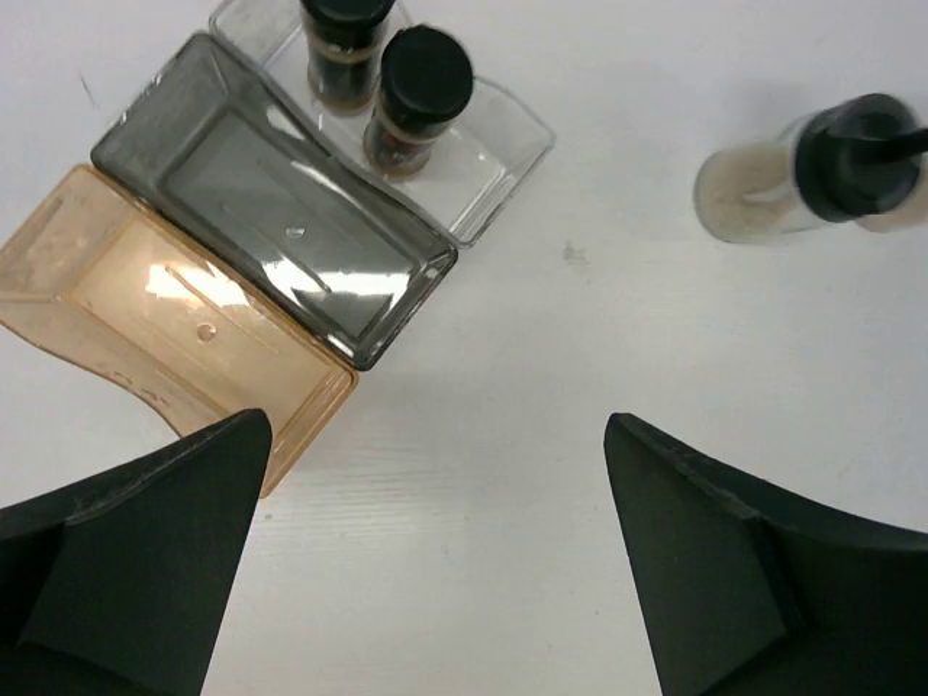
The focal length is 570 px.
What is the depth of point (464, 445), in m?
0.363
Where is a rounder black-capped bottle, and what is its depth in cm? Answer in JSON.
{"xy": [812, 174], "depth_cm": 28.9}
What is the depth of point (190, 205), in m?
0.316
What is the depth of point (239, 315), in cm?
32.8
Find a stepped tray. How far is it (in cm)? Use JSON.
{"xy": [219, 311], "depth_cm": 32.5}
